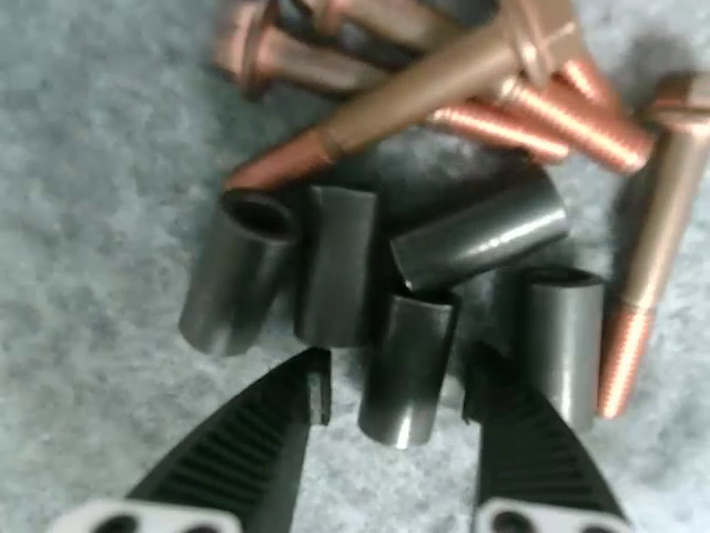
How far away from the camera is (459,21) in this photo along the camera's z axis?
0.10 metres

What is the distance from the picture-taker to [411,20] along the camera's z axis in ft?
0.31

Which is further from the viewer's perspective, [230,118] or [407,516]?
[407,516]

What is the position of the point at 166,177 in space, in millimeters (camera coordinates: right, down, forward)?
(-46, -20, 114)

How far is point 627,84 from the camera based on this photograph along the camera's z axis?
0.342 feet

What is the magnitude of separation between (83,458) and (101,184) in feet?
0.24

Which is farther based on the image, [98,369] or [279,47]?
[98,369]

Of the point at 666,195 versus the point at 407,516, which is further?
the point at 407,516

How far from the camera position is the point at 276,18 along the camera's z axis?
9.8 cm

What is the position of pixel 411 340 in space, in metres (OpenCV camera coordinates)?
(0.009, 0.015, 0.106)

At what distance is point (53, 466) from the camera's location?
0.13 m

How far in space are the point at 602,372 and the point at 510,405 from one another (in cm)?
3.1

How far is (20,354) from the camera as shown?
0.413 feet

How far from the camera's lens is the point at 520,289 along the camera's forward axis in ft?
0.34

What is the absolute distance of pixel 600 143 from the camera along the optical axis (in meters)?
0.10

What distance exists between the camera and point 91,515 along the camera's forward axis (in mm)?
69

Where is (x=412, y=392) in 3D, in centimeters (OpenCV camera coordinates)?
(1.0, 2.7, 10.8)

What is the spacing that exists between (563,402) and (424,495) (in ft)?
0.15

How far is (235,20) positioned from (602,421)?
12.0 centimetres

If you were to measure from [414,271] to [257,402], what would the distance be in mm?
41

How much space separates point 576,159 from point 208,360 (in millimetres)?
97
